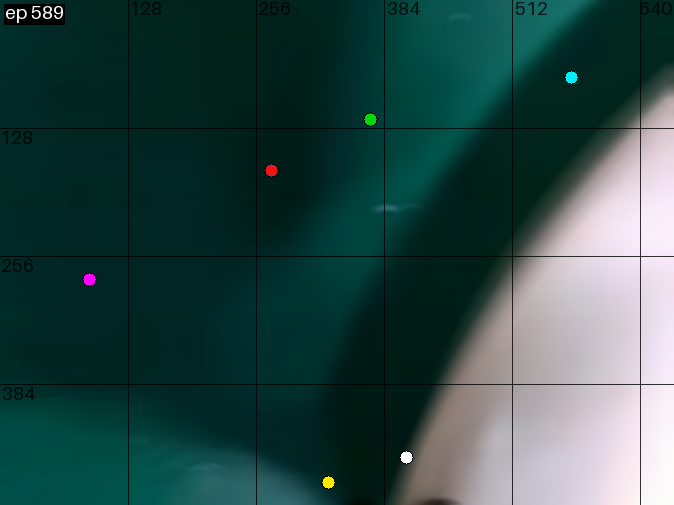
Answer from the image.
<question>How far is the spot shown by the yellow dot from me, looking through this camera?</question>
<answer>Around 3.6in</answer>
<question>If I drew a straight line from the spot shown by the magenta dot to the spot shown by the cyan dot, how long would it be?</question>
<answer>Around 2.4in</answer>
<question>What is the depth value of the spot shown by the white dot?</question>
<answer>Around 3.6in</answer>
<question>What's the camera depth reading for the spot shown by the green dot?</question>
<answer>Around 3.0in</answer>
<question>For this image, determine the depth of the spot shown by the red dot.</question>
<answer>Around 3.1in</answer>
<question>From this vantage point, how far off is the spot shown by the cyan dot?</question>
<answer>Around 3.0in</answer>
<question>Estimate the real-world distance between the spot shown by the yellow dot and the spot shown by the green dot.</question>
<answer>Around 1.9in</answer>
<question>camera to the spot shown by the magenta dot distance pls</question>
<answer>Around 3.2in</answer>
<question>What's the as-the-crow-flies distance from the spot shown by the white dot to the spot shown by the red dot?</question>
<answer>Around 1.7in</answer>
